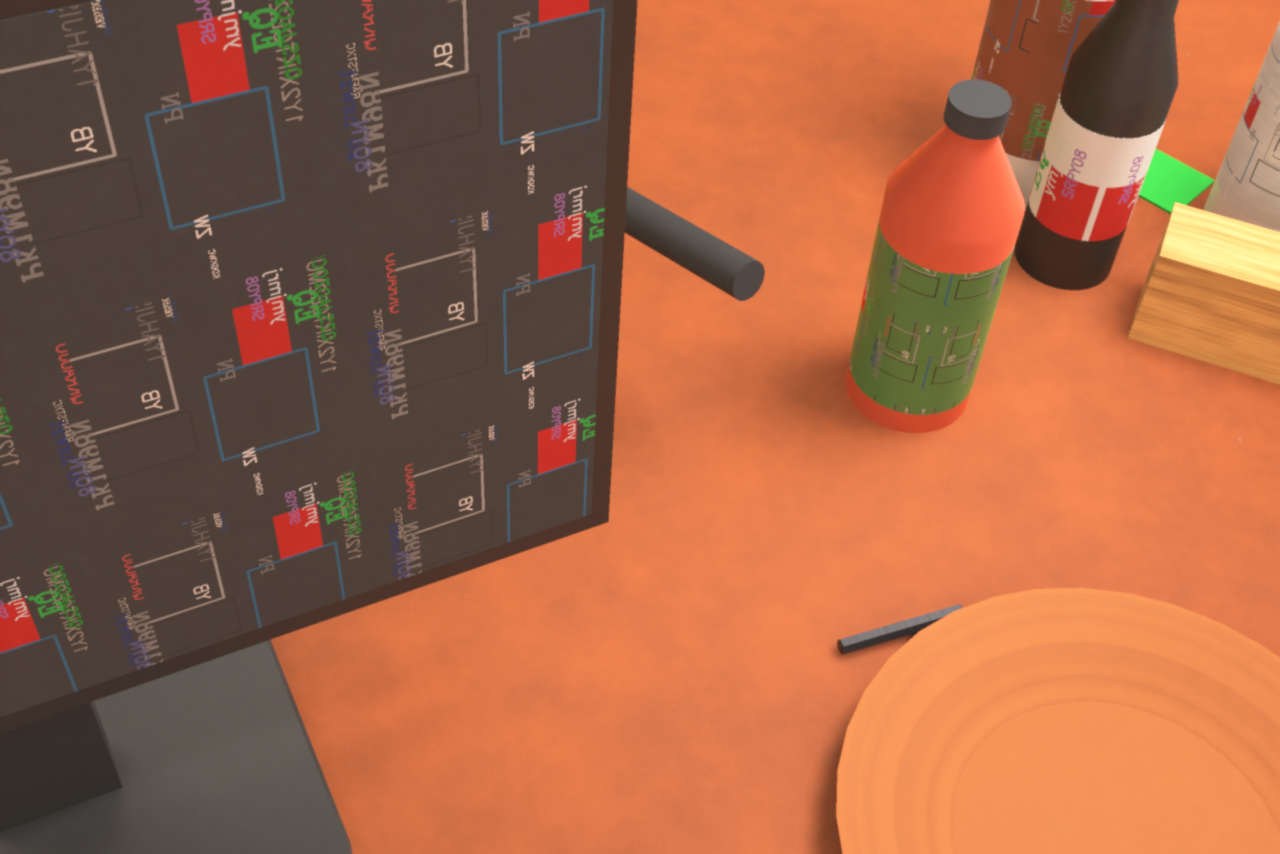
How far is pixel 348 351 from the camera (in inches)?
22.25

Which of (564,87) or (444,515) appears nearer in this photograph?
(564,87)

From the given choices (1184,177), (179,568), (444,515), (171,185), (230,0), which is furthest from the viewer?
(1184,177)

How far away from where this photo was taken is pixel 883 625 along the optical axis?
797 mm

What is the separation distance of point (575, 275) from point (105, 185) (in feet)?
0.59

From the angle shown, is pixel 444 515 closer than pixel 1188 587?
Yes

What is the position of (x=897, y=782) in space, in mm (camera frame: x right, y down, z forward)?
(117, 161, 724)

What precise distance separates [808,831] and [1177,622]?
0.710 feet

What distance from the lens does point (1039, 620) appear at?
0.78 metres

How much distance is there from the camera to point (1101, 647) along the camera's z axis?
780mm

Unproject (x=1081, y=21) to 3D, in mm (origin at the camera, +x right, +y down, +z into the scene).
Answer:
(252, -231, 912)

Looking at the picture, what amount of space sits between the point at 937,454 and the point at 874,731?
0.20 m

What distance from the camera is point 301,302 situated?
539 millimetres

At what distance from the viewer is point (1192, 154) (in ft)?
3.49

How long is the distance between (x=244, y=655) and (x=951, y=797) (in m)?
0.34

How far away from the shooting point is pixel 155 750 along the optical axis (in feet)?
2.36

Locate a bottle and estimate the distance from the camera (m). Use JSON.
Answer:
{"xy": [937, 268], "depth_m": 0.795}

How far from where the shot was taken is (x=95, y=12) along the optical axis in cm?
43.2
